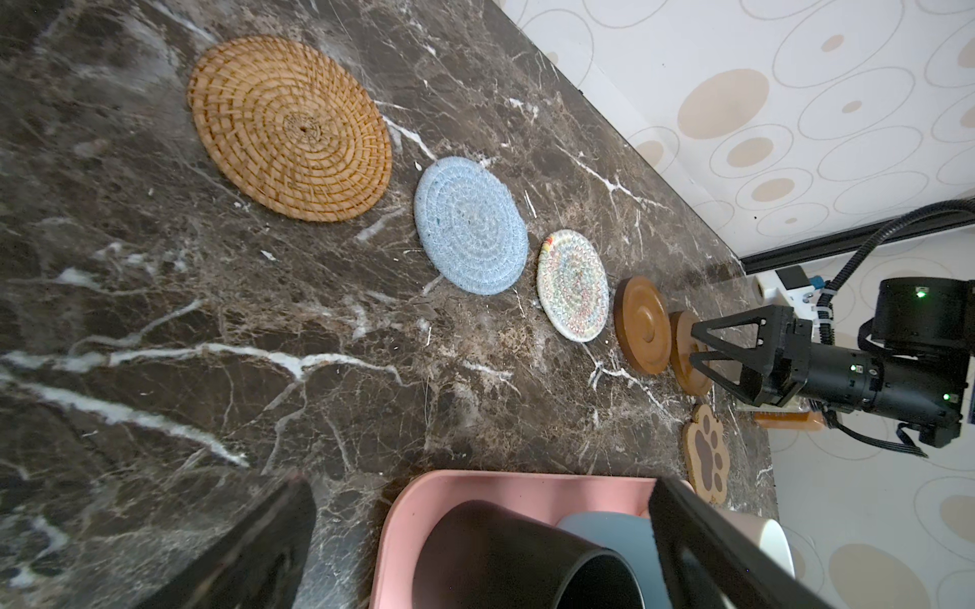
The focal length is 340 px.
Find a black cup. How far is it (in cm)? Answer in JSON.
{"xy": [495, 559], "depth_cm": 16.6}
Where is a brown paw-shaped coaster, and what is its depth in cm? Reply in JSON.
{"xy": [706, 449], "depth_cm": 44.8}
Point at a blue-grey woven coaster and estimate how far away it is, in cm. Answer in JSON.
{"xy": [472, 229], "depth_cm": 26.6}
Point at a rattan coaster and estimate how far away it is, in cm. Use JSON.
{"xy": [286, 117], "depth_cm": 19.7}
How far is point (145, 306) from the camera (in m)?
0.150
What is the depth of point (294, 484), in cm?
8.7
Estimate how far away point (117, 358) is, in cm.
14.2
